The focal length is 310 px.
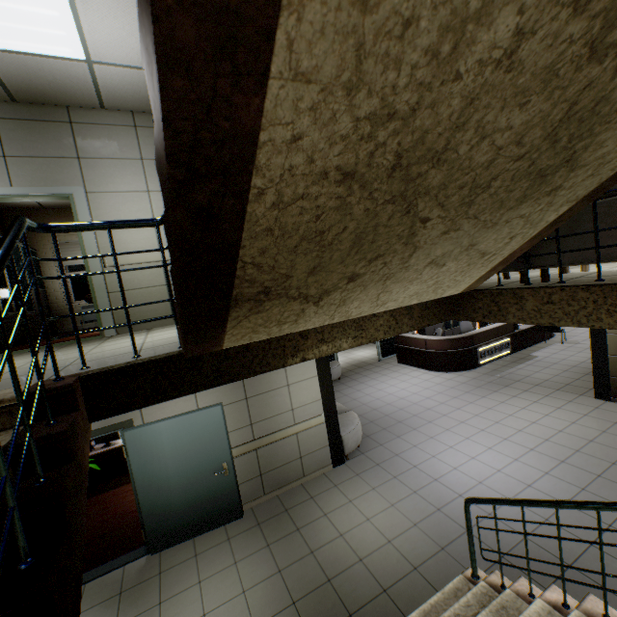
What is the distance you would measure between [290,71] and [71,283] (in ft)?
33.5

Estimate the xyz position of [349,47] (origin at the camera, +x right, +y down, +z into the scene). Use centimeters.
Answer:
(9, -60, 71)

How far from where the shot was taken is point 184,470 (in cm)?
494

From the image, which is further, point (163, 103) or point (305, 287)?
point (305, 287)

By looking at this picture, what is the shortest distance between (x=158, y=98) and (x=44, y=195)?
5.00m

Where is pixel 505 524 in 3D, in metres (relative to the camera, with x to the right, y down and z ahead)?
(2.80, 3.07, 4.38)

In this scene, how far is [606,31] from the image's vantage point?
930 millimetres

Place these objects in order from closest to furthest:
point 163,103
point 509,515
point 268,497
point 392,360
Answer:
point 163,103 < point 509,515 < point 268,497 < point 392,360

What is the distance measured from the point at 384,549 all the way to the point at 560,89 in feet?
17.2

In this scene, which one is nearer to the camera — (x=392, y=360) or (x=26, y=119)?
(x=26, y=119)

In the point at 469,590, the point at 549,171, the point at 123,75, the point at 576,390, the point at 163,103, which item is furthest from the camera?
the point at 576,390

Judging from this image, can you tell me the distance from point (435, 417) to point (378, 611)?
4.79 metres

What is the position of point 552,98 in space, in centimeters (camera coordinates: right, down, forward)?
(87, -75, 110)

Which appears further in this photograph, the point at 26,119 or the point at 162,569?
the point at 162,569

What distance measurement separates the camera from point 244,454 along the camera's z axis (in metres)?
5.52

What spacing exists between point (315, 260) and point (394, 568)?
4533 mm

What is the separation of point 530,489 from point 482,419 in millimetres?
2340

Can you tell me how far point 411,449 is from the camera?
6.50 m

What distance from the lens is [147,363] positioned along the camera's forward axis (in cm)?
203

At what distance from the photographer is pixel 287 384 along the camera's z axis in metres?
5.86

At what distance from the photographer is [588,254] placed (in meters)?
2.40

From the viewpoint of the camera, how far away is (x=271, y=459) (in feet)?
18.8

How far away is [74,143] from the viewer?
14.4ft
